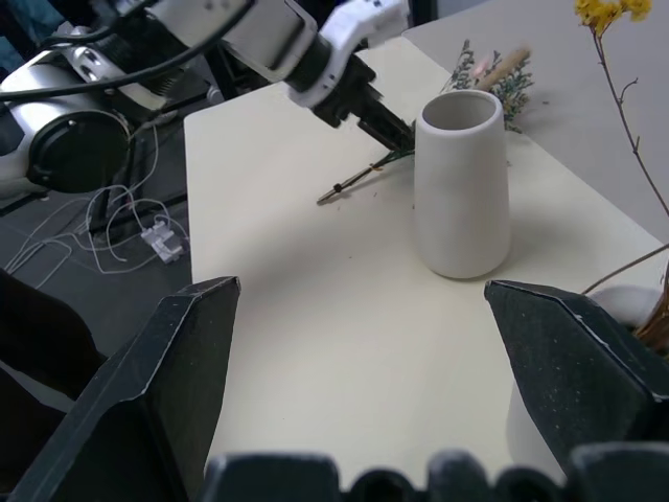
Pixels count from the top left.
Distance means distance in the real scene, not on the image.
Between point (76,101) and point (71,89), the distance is 8 mm.
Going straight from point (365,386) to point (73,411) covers 274 mm.
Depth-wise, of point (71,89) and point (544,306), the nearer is point (544,306).
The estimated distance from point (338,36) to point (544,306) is 316 mm.
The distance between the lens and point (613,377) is 62 mm.
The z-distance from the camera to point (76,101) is 269 mm.
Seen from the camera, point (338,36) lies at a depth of 334 mm.
